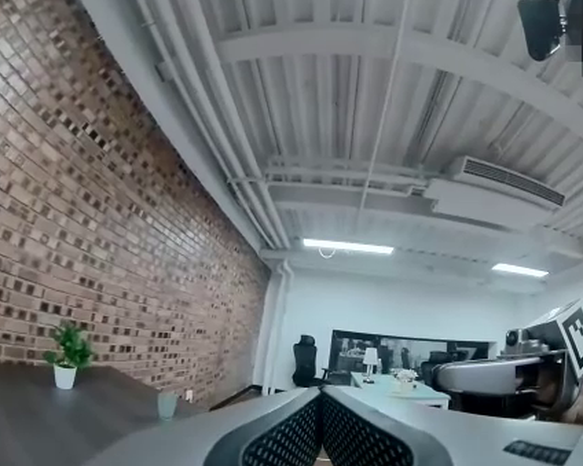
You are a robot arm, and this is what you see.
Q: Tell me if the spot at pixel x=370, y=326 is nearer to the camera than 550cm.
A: yes
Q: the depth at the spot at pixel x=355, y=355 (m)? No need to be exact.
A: 3.22
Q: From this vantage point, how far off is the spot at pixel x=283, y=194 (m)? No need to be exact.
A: 2.56
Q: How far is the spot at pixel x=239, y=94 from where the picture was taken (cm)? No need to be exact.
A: 171
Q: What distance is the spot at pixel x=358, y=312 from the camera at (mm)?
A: 3480
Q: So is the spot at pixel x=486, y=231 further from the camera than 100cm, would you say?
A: yes
